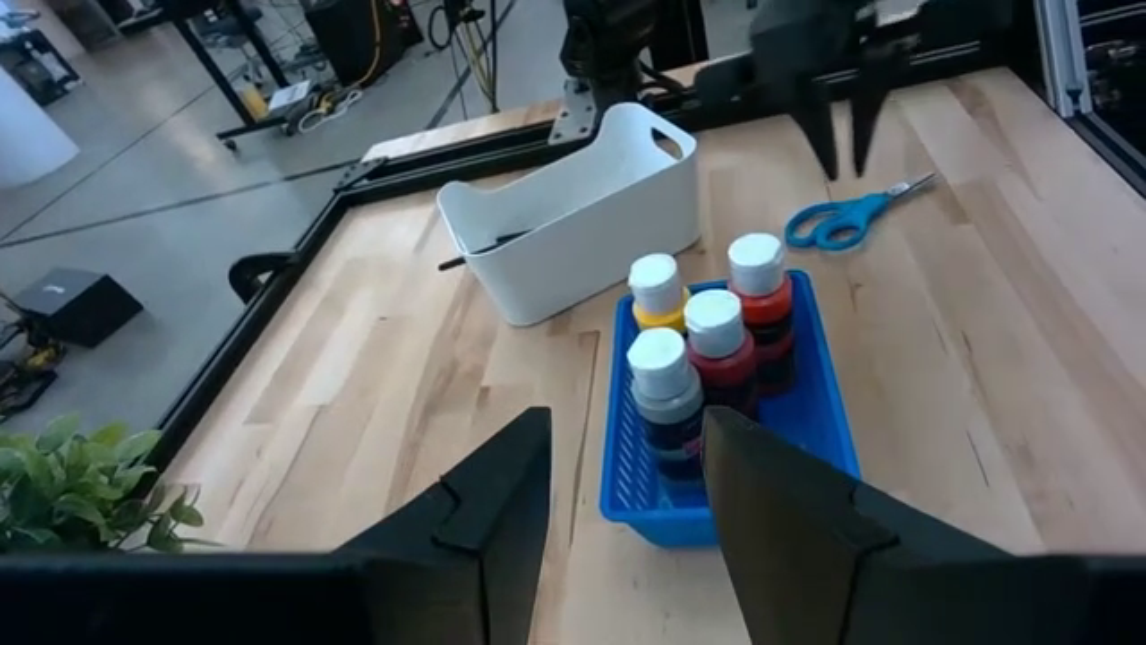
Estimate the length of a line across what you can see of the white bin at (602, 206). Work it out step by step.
True span ≈ 18.1 cm
Edges: (469, 264), (694, 159)
Span in pixels = √((694 − 469)² + (264 − 159)²) = 248 px
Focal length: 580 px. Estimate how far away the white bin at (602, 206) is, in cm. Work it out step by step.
Depth = focal length × true span / span in pixels = 580 × 18.1 / 248 = 42.3 cm
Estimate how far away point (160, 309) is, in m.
2.760
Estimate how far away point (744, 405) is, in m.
0.299
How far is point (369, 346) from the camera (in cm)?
51.1
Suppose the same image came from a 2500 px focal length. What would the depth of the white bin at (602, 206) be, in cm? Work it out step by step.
Depth = focal length × true span / span in pixels = 2500 × 18.1 / 248 = 182.5 cm
